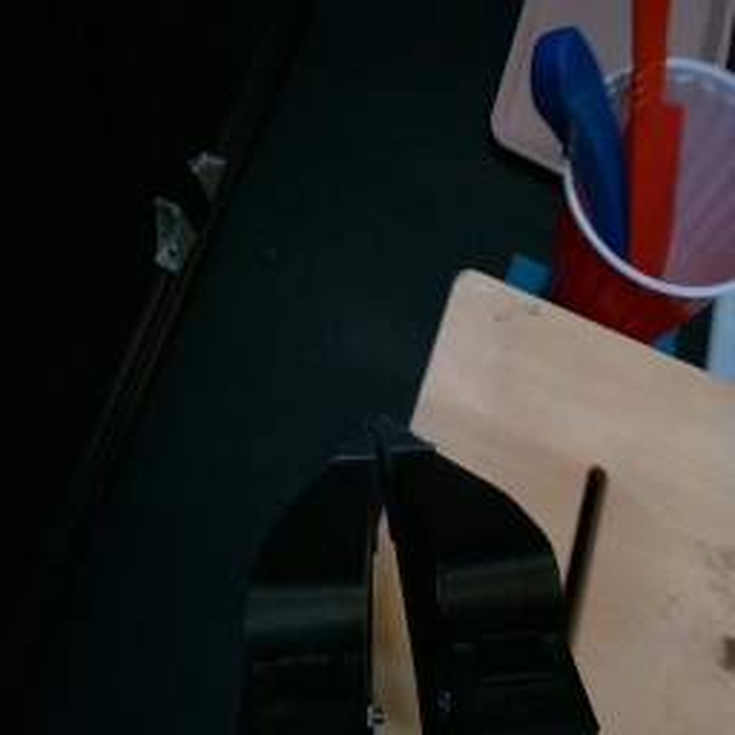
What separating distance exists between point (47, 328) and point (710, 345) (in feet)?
1.52

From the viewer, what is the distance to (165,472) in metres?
0.34

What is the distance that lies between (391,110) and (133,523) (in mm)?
343

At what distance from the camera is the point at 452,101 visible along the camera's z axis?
41.1cm

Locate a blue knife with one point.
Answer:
(584, 116)

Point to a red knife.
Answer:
(650, 116)

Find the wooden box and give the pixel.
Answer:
(572, 403)

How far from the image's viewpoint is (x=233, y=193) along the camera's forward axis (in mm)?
405

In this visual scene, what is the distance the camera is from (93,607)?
32.5cm

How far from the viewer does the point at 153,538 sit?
33.3cm

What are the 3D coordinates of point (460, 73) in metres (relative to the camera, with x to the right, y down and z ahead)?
(0.085, -0.211, 0.417)

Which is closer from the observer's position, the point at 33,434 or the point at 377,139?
the point at 33,434

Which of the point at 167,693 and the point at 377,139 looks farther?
the point at 377,139

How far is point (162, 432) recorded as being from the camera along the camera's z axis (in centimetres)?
35.3

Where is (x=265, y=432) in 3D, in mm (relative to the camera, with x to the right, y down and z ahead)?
(-81, 34, 348)

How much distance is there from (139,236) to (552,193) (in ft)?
1.11

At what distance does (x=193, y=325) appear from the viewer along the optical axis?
14.74 inches

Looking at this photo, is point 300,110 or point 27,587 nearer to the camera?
point 27,587

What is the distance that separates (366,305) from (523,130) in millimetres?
180

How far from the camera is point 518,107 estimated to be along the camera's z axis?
0.39 metres
